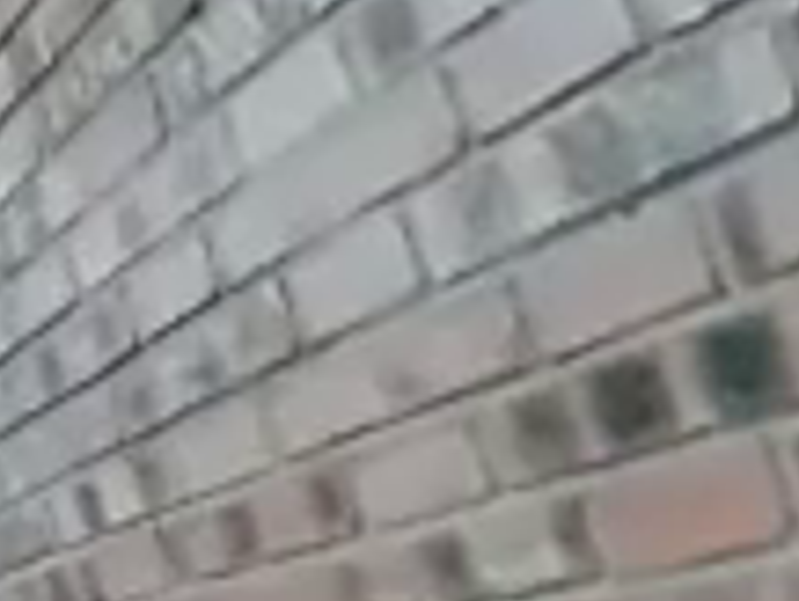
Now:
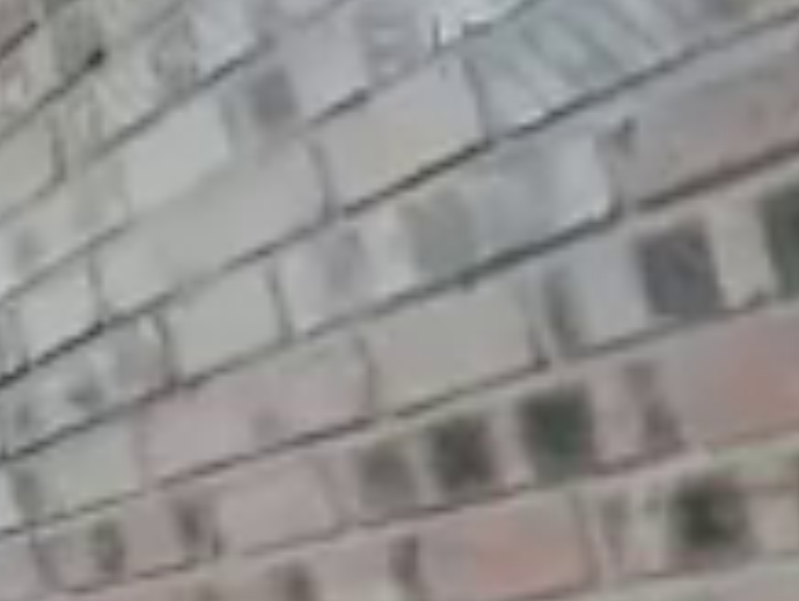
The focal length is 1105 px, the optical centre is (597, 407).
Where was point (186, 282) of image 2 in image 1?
[309, 236]
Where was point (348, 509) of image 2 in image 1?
[502, 469]
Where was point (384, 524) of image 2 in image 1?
[544, 483]
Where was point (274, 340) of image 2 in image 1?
[411, 291]
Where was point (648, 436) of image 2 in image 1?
out of view
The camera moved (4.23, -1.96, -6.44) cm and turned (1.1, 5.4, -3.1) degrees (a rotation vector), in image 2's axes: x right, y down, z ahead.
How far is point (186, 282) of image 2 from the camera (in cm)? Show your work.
Same point in image 1: (309, 236)
Lens distortion: too large to triangulate
Depth by eye ≈ 71.8 cm
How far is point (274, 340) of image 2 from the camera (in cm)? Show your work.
Same point in image 1: (411, 291)
Lens distortion: small
With the camera's turn undone = (411, 291) rotated by (-1.1, -5.4, 3.1) degrees = (309, 297)
Parallax in y = 297 - 340 = -43 px
Pixels from centre = 297 - 407 = -110 px
Depth = (focal length × move down - pixels from centre × move ahead) / parallax = (1105 × (-1.96) - (-110) × (-6.44)) / (-43) = (-2165.8 - 708.4) / (-43) = -2874.2 / (-43) = 66.8 cm
